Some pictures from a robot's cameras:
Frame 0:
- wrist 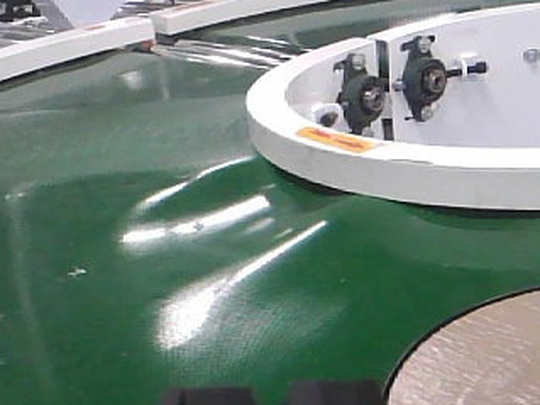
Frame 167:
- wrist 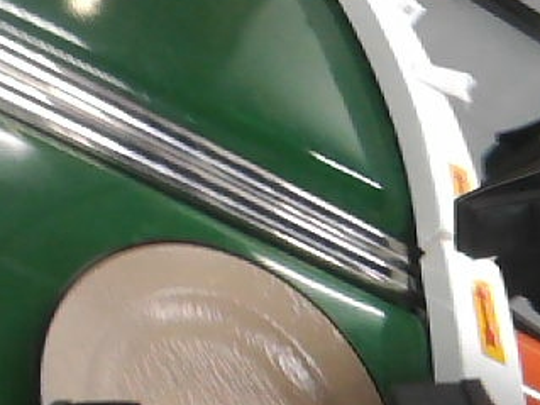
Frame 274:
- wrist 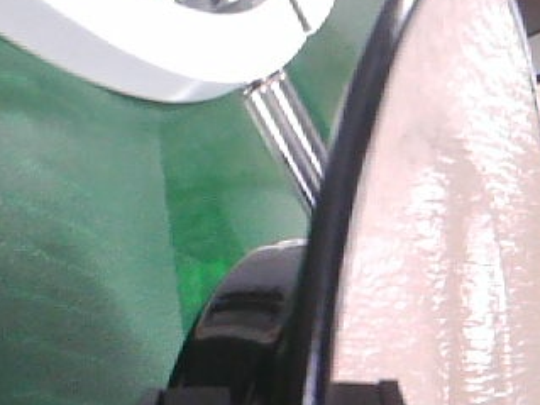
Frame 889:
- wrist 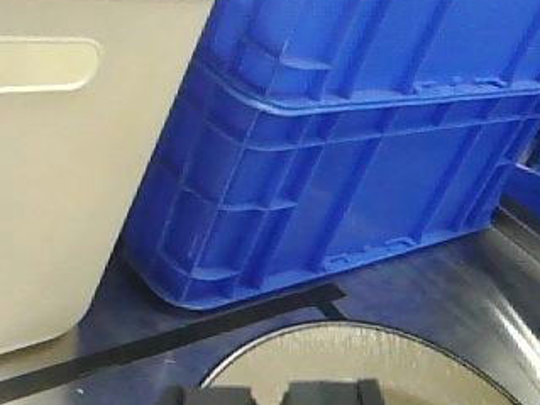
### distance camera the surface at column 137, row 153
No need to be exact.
42 cm.

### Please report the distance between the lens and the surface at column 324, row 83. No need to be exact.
49 cm.

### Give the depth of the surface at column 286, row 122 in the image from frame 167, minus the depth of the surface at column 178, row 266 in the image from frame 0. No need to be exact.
20 cm.

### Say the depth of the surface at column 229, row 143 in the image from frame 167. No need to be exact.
68 cm.

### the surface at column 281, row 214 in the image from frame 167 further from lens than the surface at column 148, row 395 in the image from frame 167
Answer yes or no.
Yes.

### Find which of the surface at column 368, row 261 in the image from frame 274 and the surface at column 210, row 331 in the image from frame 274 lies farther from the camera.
The surface at column 368, row 261 in the image from frame 274.

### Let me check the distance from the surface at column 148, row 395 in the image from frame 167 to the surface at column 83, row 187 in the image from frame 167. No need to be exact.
16 cm.

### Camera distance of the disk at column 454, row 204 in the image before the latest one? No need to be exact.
21 cm.

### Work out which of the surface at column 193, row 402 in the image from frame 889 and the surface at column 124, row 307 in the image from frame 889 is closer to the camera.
The surface at column 193, row 402 in the image from frame 889.

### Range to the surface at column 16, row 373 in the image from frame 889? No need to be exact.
48 cm.

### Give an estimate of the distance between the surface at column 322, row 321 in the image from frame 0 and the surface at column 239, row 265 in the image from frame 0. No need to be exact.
10 cm.

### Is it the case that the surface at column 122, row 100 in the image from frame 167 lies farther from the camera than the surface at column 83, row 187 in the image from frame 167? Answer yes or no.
Yes.

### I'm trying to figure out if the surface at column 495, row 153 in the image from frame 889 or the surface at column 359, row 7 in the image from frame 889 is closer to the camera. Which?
The surface at column 359, row 7 in the image from frame 889.

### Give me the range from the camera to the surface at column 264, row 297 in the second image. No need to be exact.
55 cm.

